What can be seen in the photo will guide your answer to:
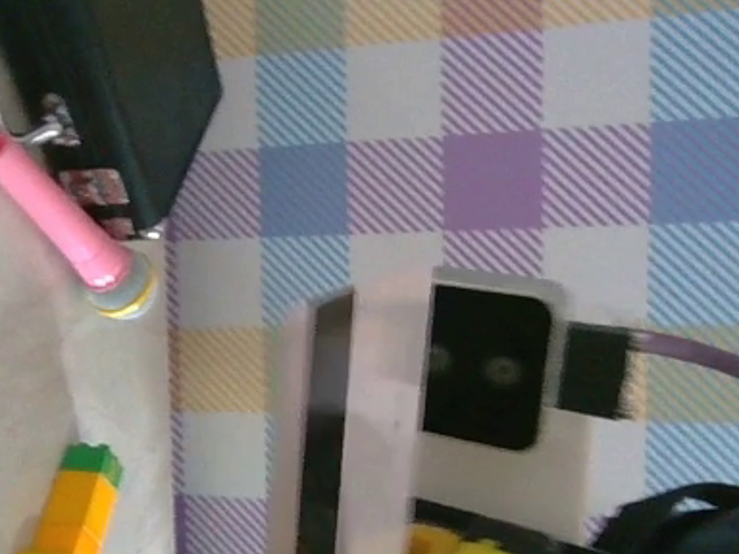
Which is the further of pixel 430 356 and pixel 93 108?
pixel 93 108

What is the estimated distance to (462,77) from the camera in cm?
72.4

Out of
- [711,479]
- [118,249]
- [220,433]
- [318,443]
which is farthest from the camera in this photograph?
[220,433]

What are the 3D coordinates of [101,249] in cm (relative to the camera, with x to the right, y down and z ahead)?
(-17.8, -1.9, 48.6)

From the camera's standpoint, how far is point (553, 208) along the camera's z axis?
717 mm

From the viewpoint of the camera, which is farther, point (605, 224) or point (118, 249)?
point (605, 224)

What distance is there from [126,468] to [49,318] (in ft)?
0.56

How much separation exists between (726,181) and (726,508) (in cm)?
50.0

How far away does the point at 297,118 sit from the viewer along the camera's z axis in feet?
2.43

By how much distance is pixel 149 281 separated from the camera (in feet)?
1.73

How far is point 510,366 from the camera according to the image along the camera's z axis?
19.4 cm

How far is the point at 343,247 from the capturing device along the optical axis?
0.74 meters

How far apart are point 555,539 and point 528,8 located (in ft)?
2.00

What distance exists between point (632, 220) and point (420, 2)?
27.5cm

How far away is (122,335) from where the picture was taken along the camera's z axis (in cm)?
58.8

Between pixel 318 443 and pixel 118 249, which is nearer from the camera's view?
pixel 318 443

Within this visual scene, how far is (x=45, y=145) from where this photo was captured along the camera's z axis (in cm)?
46.3

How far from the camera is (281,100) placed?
74.1 centimetres

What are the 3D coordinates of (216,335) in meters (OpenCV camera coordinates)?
(-0.155, 0.060, 0.755)

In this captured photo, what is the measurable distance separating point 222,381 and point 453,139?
0.33 m

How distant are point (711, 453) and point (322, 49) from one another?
1.677 feet

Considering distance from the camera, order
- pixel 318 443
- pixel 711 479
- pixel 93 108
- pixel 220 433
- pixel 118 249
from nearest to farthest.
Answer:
1. pixel 318 443
2. pixel 93 108
3. pixel 118 249
4. pixel 711 479
5. pixel 220 433

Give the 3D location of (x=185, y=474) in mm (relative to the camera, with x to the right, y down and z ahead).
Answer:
(-191, 206, 762)
